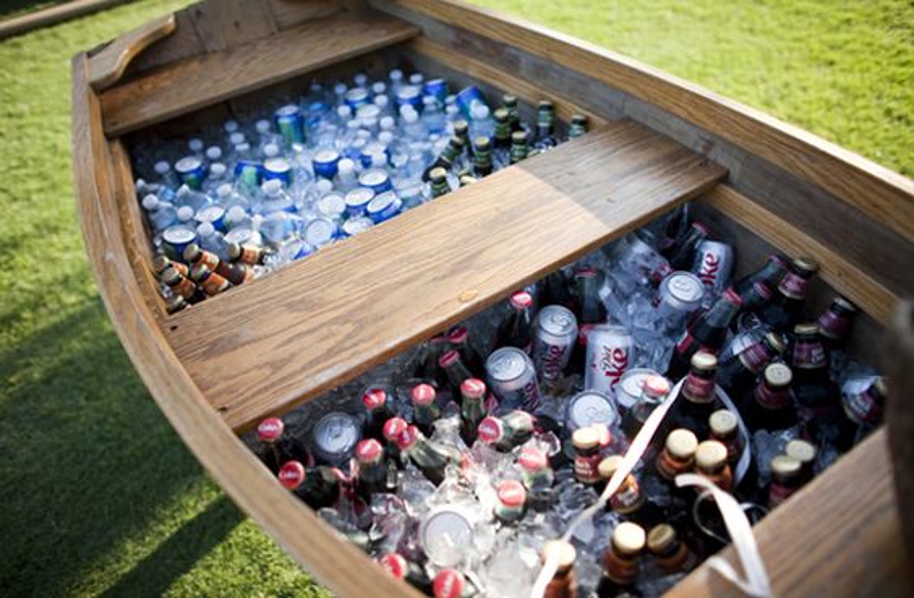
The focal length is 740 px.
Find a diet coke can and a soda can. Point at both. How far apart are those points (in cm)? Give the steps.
Diet coke can: at (608, 357), depth ≈ 97.6 cm
Soda can: at (553, 341), depth ≈ 99.3 cm
Gap in the image plane ≈ 7.4 cm
Depth gap = 99.3 - 97.6 = 1.7 cm
Distance = √(gap in the image plane² + depth gap²) = √(7.4² + 1.7²) = 7.6 cm
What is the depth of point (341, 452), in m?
0.93
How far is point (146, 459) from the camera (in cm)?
137.9
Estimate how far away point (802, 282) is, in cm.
94.2
